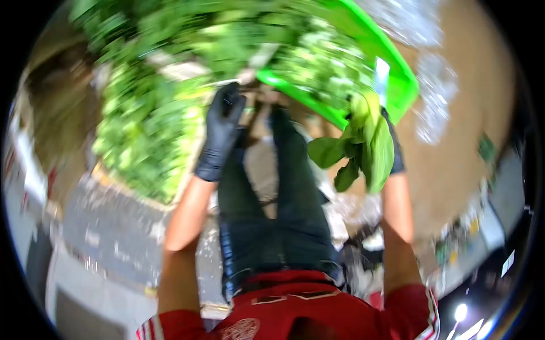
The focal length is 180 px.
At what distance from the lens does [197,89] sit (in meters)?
0.41

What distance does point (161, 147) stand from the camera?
51.6cm

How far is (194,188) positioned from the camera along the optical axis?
11.29 inches

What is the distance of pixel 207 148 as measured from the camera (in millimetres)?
277

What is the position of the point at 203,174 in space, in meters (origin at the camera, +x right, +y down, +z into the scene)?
(-0.112, 0.007, 0.277)

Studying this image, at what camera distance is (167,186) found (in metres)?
0.68

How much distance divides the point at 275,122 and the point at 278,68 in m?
0.28

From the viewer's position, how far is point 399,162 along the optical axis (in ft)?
0.94

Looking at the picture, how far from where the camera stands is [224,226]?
0.51 m

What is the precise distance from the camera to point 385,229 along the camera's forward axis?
0.31 m

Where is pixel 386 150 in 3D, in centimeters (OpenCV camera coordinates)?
(17.8, -3.0, 22.5)

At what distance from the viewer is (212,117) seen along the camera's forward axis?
0.27 meters

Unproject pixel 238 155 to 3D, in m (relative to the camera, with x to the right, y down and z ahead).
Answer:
(-0.132, -0.059, 0.705)
